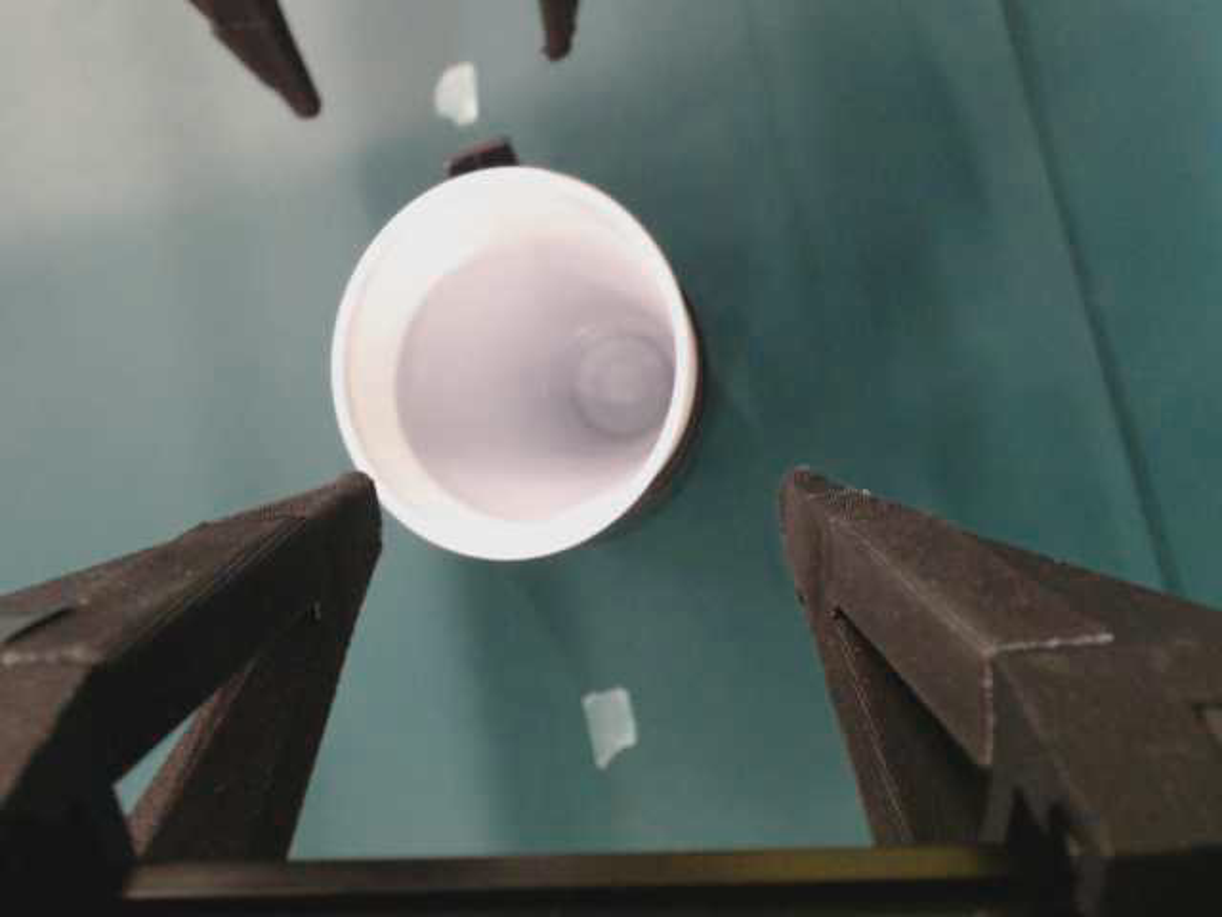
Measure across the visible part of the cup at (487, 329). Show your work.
Physical size ≈ 8.1 cm
Edges: (401, 208), (621, 518)
Size in pixels = √((621 - 401)² + (518 - 208)²) = 380 px
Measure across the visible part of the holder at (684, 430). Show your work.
Physical size ≈ 8.1 cm
Edges: (397, 212), (625, 516)
Size in pixels = √((625 - 397)² + (516 - 212)²) = 380 px
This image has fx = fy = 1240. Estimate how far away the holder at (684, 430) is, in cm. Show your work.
Distance from the camera = focal length · physical size / size in pixels = 1240 · 8.1 / 380 = 26.4 cm
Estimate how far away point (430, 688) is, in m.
0.337
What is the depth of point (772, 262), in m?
0.343
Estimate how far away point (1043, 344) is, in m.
0.335
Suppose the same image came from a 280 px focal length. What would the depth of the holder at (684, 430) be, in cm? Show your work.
Distance from the camera = focal length · physical size / size in pixels = 280 · 8.1 / 380 = 6.0 cm
